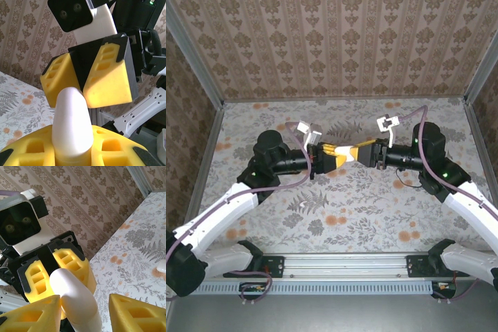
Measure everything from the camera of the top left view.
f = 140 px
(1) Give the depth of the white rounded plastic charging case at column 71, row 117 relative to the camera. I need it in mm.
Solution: 67
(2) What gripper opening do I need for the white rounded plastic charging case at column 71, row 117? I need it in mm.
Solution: 20
